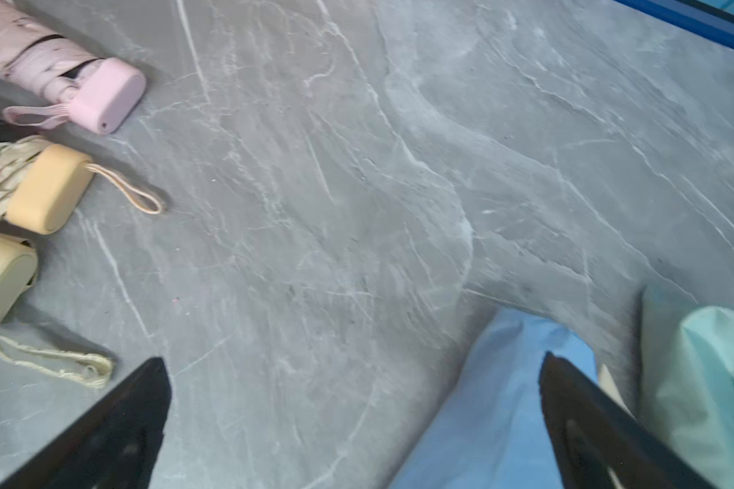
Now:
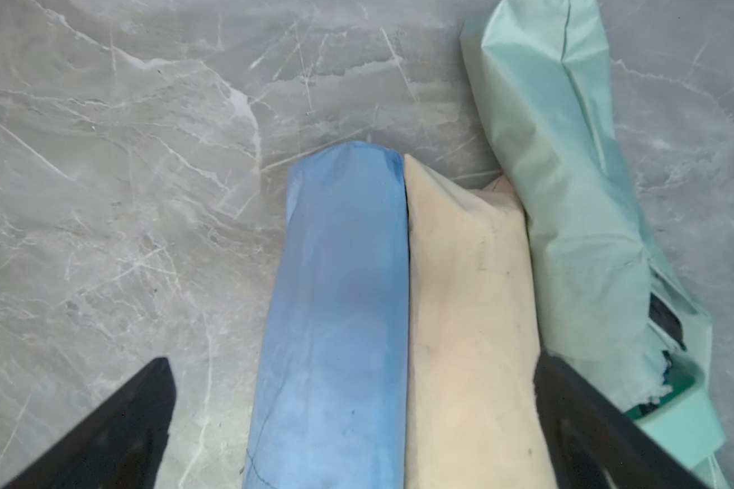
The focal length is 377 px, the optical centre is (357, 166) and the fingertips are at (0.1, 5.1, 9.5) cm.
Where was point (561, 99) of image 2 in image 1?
[731, 405]
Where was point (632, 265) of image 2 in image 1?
out of view
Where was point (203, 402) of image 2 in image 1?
[347, 436]
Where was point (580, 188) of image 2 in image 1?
out of view
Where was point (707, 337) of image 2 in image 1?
out of view
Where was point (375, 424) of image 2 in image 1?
out of view
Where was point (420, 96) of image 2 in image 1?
[594, 317]
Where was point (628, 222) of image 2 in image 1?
out of view
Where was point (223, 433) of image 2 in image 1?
[350, 475]
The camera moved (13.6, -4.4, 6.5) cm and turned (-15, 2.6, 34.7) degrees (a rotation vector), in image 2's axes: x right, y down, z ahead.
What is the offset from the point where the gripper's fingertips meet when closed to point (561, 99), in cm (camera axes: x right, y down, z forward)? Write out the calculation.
Match in image 1: (731, 405)
Lens distortion: small
Corrected for the turn = (731, 405) rotated by (15, -2.6, -34.7) degrees = (719, 65)
Disparity in x = 719 − 561 = 158 px
Pixels from centre = 719 − 357 = 362 px
Depth = (focal length × move right − pixels from centre × move ahead) ÷ disparity = (377 × 13.6 − 362 × 6.5) ÷ 158 = (5127.2 − 2353) ÷ 158 = 2774.2 ÷ 158 = 17.6 cm
Right of the camera ≈ 9.6 cm
Down from the camera ≈ -2.9 cm
Offset = (right, down, depth) − fingertips = (9.6, -2.9, 17.6) − (0.1, 5.1, 9.5) = (9.5, -8.0, 8.1) cm
Would the fingertips close on that exact spot? no
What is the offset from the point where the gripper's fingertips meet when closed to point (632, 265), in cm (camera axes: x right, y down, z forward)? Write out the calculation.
Match in image 1: out of view, so can't triangulate
Estimated depth ≈ 16.1 cm
Right of the camera ≈ 11.8 cm
Down from the camera ≈ 4.0 cm
Offset = (right, down, depth) − fingertips = (11.8, 4.0, 16.1) − (0.1, 5.1, 9.5) = (11.7, -1.1, 6.6) cm
Would the fingertips close on that exact spot? no
